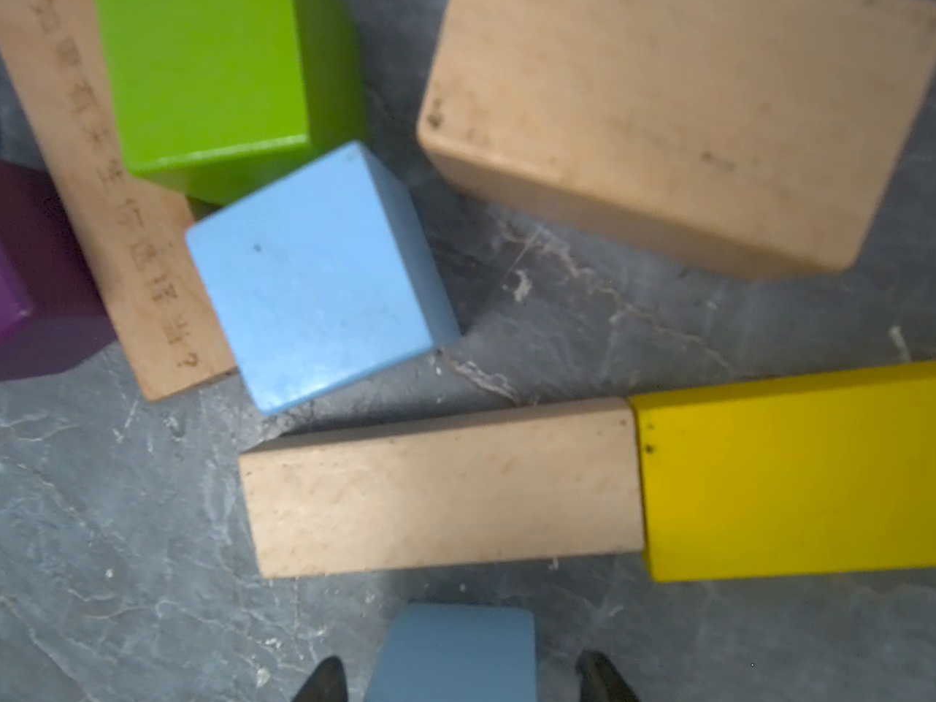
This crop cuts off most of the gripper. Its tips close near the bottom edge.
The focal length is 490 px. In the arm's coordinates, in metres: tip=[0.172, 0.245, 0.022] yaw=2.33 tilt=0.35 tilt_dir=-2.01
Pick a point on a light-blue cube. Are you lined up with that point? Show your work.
Light-blue cube: pixel (450, 697)
Where the gripper would land: (465, 678)
Offset right in the picture ≈ -0.001 m
Offset up in the picture ≈ 0.005 m (measured parallel to the ground, though from here the point appears below the landing spot)
Picture right, in the arm's axes = (cos(yaw), sin(yaw)) = (cos(2.33), sin(2.33)) = (-0.688, 0.725)
Picture up, in the arm's axes = (-sin(yaw), cos(yaw)) = (-0.725, -0.688)
Move = offset right · picture right + offset up · picture up = -0.001 · (-0.688, 0.725) + 0.005 · (-0.725, -0.688) = (-0.003, -0.004) m
Target = tip + move = (0.172, 0.245) + (-0.003, -0.004) = (0.169, 0.241) m
Distance to move = √((-0.003)² + (-0.004)²) = 0.005 m
Lined up (within 0.02 m)? 0.005 < 0.02, so yes
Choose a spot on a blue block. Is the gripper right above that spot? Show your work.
Blue block: pixel (313, 259)
Where the gripper would land: (465, 678)
Offset right in the picture ≈ -0.020 m
Offset up in the picture ≈ 0.072 m
Picture right, in the arm's axes = (cos(yaw), sin(yaw)) = (cos(2.33), sin(2.33)) = (-0.688, 0.725)
Picture up, in the arm's axes = (-sin(yaw), cos(yaw)) = (-0.725, -0.688)
Move = offset right · picture right + offset up · picture up = -0.020 · (-0.688, 0.725) + 0.072 · (-0.725, -0.688) = (-0.038, -0.064) m
Target = tip + move = (0.172, 0.245) + (-0.038, -0.064) = (0.134, 0.181) m
Distance to move = √((-0.038)² + (-0.064)²) = 0.074 m
Lined up (within 0.02 m)? 0.074 ≥ 0.02, so no
